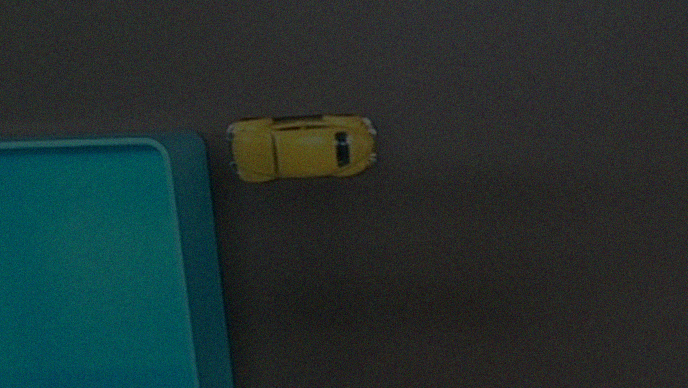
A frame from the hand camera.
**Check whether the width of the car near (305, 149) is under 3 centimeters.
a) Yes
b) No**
b)

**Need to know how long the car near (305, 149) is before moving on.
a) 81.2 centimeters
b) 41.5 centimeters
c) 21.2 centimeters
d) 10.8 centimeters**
d)

